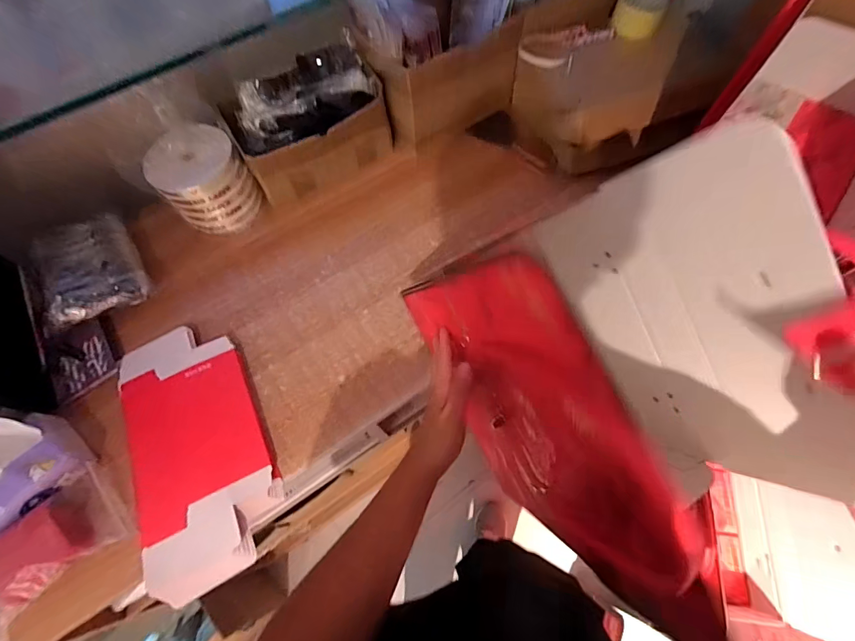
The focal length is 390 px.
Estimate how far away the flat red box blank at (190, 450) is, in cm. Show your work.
Edge pixels: (179, 326), (212, 590)
True size ≈ 36.9 cm
Size in pixels = √((212 − 179)² + (590 − 326)²) = 266 px
Distance = focal length × true size ÷ size in pixels = 390 × 36.9 ÷ 266 = 54.1 cm
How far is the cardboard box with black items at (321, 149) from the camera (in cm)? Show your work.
Edge pixels: (241, 153), (382, 88)
True size ≈ 27.6 cm
Size in pixels = √((382 − 241)² + (153 − 88)²) = 155 px
Distance = focal length × true size ÷ size in pixels = 390 × 27.6 ÷ 155 = 69.4 cm
